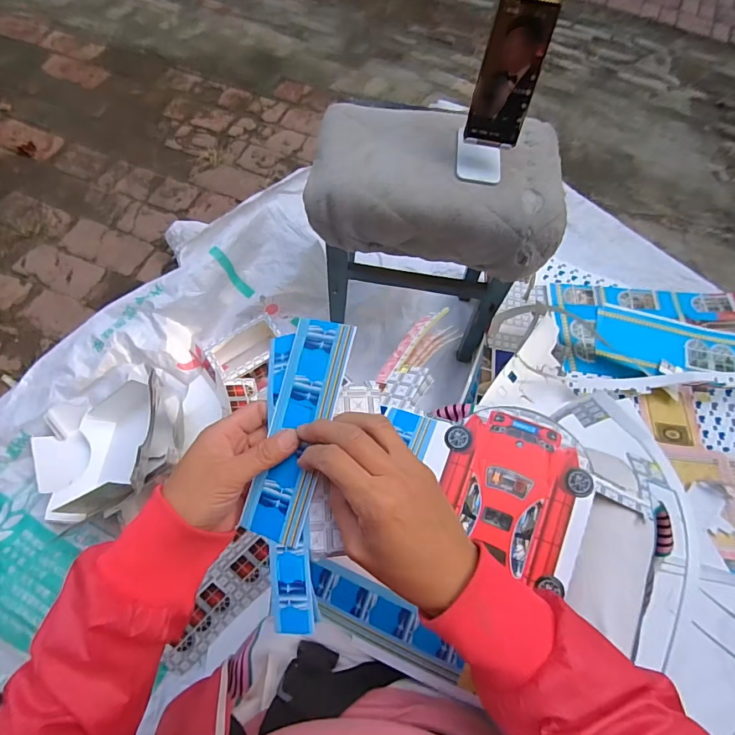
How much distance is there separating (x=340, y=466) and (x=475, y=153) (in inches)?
21.84

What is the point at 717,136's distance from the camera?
152.5 centimetres

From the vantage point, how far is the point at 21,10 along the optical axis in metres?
1.33

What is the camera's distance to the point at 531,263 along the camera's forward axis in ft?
2.21

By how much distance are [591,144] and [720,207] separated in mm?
403

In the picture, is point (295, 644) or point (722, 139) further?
point (722, 139)

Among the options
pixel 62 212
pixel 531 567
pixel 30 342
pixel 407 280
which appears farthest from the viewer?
pixel 62 212

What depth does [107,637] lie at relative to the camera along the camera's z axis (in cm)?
26.0

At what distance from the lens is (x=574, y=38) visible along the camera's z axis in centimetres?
186.0

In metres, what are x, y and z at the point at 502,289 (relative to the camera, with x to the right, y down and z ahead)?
(0.244, -0.141, 0.808)

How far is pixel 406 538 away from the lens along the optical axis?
0.26 meters

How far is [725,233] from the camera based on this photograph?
1186 mm

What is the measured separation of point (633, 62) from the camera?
1.79 m

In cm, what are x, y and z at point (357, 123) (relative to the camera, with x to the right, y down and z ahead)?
(-1.6, -36.0, 65.5)

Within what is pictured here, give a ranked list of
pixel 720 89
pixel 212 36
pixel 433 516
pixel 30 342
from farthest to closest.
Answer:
pixel 720 89, pixel 212 36, pixel 30 342, pixel 433 516

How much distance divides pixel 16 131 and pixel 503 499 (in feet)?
4.92

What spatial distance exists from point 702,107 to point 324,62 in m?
1.37

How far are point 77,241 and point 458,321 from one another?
3.116 feet

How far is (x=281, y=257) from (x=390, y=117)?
1.353 feet

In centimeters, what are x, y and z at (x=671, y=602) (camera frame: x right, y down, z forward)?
(52.0, 40.3, 76.6)

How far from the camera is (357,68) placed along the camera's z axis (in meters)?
1.41

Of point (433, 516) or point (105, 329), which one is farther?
point (105, 329)

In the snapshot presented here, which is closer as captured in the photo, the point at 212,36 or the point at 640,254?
the point at 640,254
